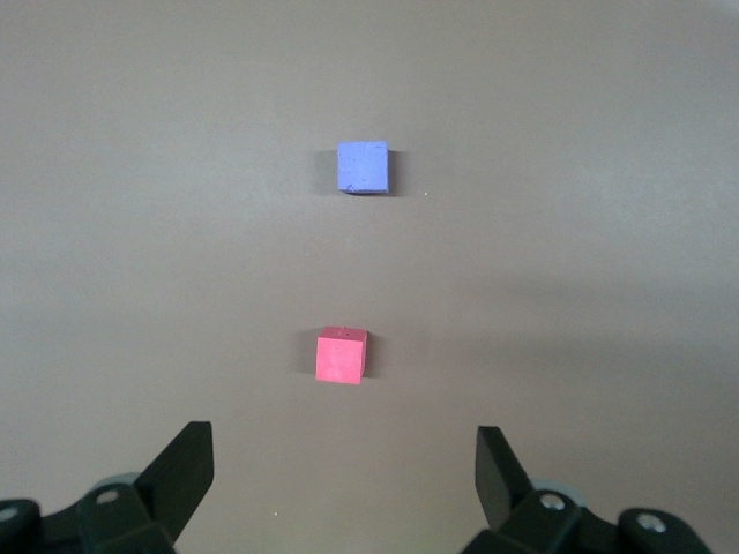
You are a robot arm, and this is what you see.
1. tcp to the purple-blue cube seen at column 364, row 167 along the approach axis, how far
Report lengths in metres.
0.404 metres.
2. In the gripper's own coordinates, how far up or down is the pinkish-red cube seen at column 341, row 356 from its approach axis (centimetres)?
7.1 centimetres down.
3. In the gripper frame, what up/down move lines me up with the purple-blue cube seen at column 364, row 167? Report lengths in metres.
0.168 metres up.
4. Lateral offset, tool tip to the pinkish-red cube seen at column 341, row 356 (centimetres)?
3.2 centimetres to the left.
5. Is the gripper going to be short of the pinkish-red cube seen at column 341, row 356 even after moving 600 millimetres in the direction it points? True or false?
False.
